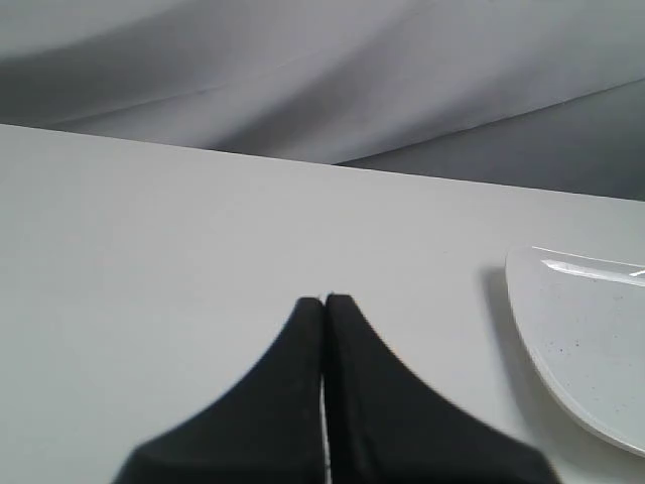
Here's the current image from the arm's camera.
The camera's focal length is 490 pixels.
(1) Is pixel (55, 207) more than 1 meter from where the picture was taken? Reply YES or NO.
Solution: NO
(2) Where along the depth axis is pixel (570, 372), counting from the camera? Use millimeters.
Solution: around 368 millimeters
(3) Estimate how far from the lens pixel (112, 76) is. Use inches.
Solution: around 32.5 inches
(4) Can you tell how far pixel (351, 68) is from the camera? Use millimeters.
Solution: around 794 millimeters
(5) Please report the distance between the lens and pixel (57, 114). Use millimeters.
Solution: around 870 millimeters
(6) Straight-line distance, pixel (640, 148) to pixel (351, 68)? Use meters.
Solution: around 0.504 meters
